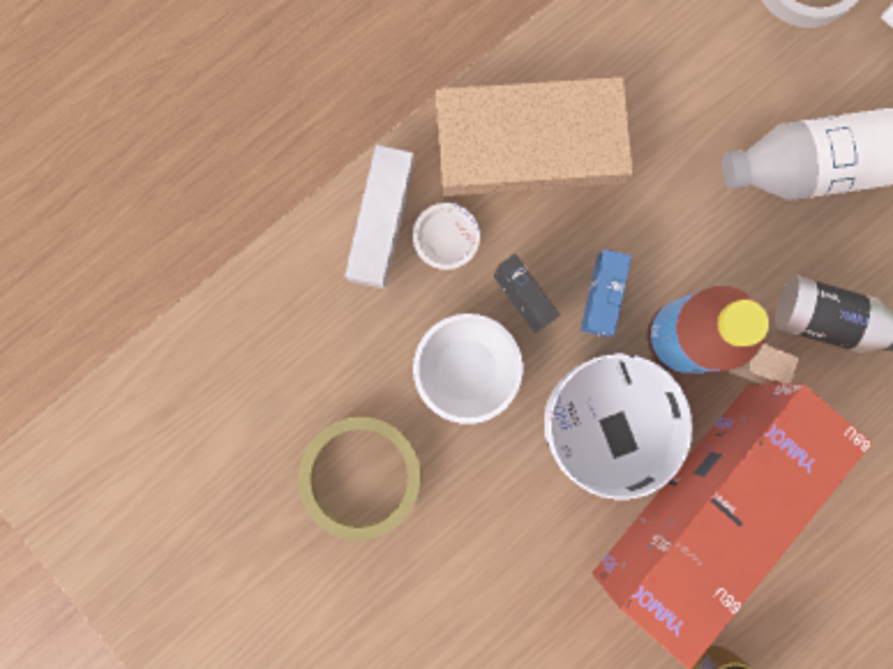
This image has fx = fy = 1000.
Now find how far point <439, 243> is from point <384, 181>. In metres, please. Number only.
0.071
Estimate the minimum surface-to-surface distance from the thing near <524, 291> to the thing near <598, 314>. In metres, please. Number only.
0.026
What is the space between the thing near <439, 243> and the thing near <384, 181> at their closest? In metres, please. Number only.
0.012
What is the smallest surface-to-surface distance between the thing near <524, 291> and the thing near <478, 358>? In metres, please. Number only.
0.019
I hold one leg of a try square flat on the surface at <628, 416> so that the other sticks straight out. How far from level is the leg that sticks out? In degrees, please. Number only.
90
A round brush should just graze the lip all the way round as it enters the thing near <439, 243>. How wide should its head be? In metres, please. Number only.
0.047
